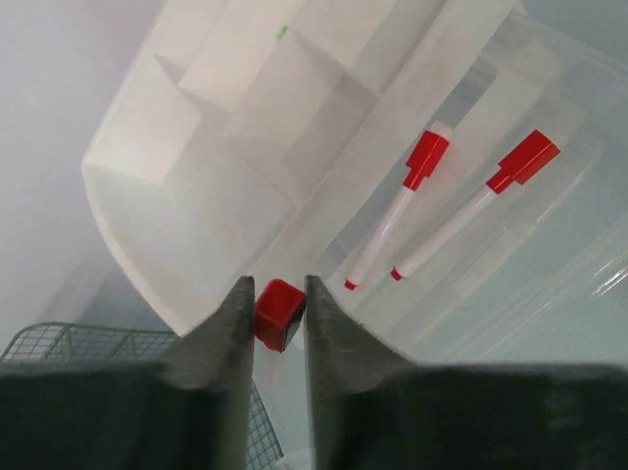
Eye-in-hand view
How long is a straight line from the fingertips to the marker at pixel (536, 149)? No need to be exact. 6 in
